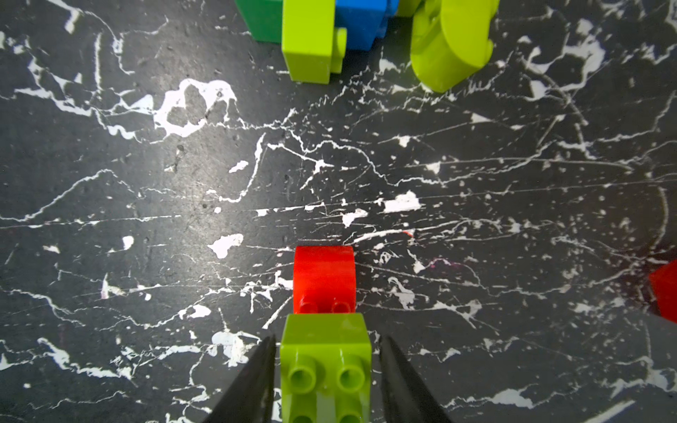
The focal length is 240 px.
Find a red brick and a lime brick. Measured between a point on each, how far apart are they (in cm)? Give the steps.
Red brick: at (324, 279), depth ~ 11.2 cm
Lime brick: at (325, 352), depth ~ 7.9 cm
Difference in the image plane ~ 1.4 cm
Depth difference = 11.2 - 7.9 = 3.3 cm
Distance = sqrt(difference in the image plane**2 + depth difference**2) = sqrt(1.4**2 + 3.3**2) = 3.6 cm
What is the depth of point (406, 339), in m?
0.146
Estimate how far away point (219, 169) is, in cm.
12.7
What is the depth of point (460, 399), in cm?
15.4
